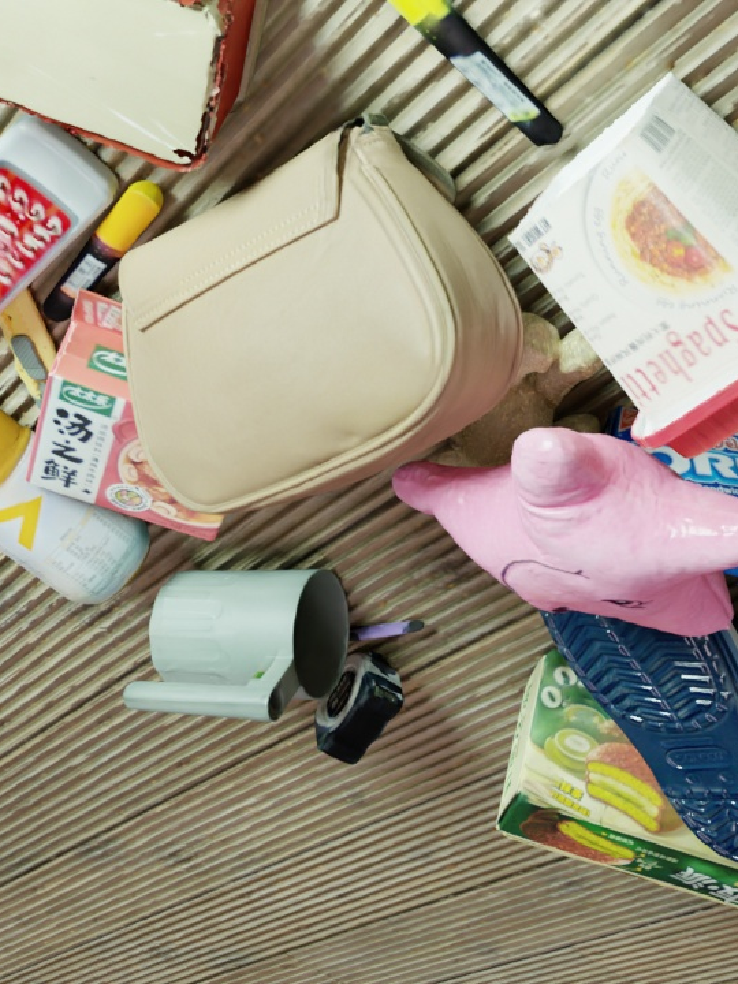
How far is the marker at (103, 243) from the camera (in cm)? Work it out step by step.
Edges: (157, 184), (46, 320)
Actual size parallel to the image plane ≈ 9.0 cm
Size in pixels = √((157 - 46)² + (320 - 184)²) = 176 px
Focal length ≈ 1250 px
Depth = focal length × actual size / size in pixels = 1250 × 9.0 / 176 = 63.9 cm
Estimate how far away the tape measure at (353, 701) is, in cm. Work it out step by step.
Edges: (387, 661), (328, 755)
Actual size parallel to the image plane ≈ 7.7 cm
Size in pixels = √((387 - 328)² + (755 - 661)²) = 111 px
Depth = focal length × actual size / size in pixels = 1250 × 7.7 / 111 = 86.7 cm
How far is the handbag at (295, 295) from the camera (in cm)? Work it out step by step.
Edges: (140, 440), (482, 239)
Actual size parallel to the image plane ≈ 18.9 cm
Size in pixels = √((482 - 140)² + (440 - 239)²) = 397 px
Depth = focal length × actual size / size in pixels = 1250 × 18.9 / 397 = 59.5 cm
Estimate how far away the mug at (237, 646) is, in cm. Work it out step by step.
Edges: (149, 645), (349, 645)
Actual size parallel to the image plane ≈ 12.7 cm
Size in pixels = 349 - 149 = 200 px
Depth = focal length × actual size / size in pixels = 1250 × 12.7 / 200 = 79.4 cm
